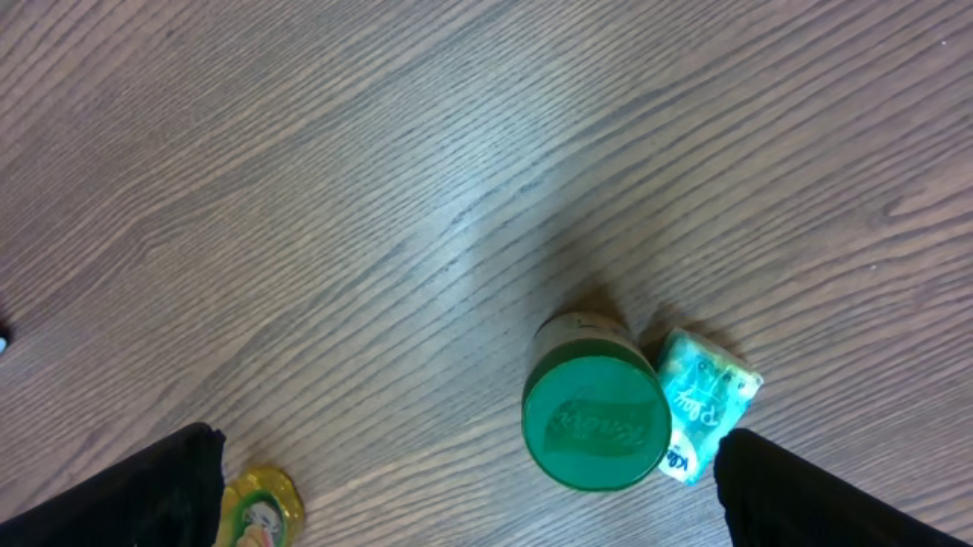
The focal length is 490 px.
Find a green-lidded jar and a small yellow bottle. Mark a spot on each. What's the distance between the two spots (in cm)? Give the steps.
Green-lidded jar: pixel (596, 407), depth ~ 21.4 cm
Small yellow bottle: pixel (262, 514), depth ~ 31.1 cm
Gap in the image plane ~ 21.2 cm
Depth gap = 31.1 - 21.4 = 9.7 cm
Distance = sqrt(gap in the image plane**2 + depth gap**2) = sqrt(21.2**2 + 9.7**2) = 23.3 cm
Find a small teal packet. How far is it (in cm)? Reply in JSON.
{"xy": [710, 386], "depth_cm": 26.3}
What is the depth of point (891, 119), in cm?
25.6
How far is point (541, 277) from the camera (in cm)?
29.2
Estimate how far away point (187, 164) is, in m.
0.31
